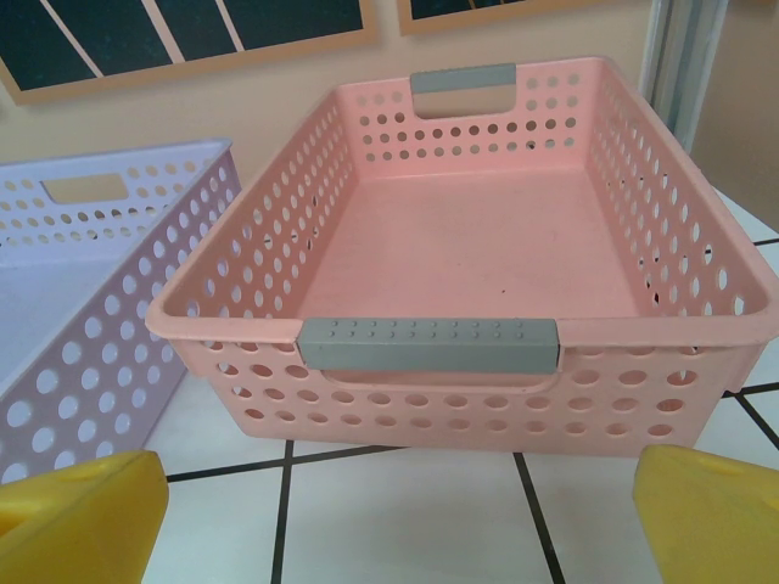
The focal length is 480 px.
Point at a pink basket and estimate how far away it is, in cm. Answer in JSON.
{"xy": [475, 243], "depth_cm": 31.9}
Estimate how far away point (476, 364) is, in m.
0.147
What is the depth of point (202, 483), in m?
0.212
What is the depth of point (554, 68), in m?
0.350
